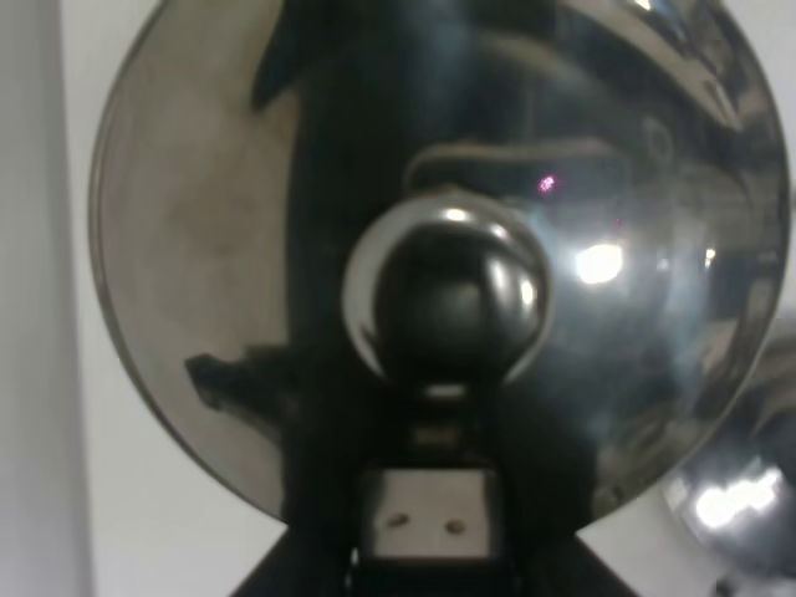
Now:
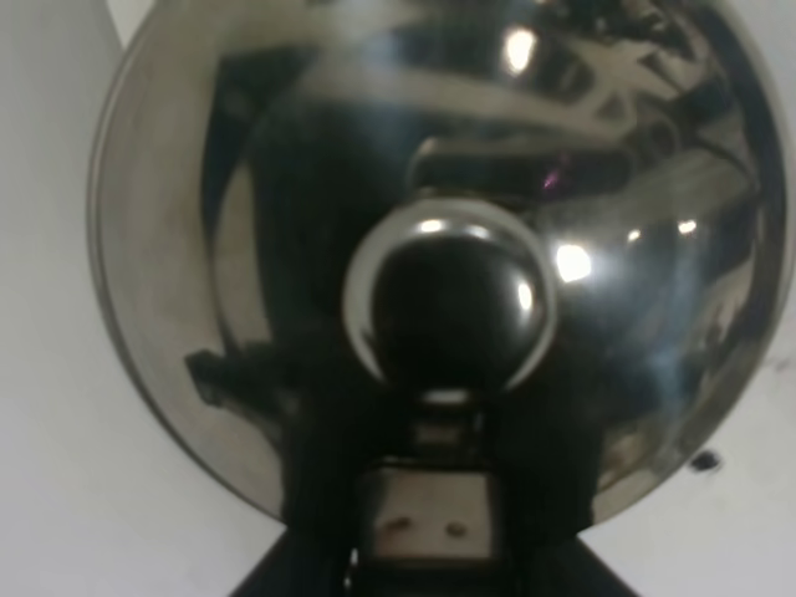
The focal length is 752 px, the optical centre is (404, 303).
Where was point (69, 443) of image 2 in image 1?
out of view
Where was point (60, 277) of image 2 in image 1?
out of view
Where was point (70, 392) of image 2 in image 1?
out of view
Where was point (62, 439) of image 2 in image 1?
out of view
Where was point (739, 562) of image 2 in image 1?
out of view
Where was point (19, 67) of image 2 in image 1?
out of view
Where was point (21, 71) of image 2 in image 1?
out of view
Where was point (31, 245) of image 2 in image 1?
out of view
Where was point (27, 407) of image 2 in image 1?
out of view
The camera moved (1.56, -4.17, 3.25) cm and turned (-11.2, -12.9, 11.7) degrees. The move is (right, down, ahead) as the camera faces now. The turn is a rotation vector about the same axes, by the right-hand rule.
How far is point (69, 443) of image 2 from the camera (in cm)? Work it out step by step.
Same point in image 1: out of view, so can't triangulate
Depth ~ 34.8 cm
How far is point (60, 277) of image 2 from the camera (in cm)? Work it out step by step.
Same point in image 1: out of view, so can't triangulate
Depth ~ 33.8 cm
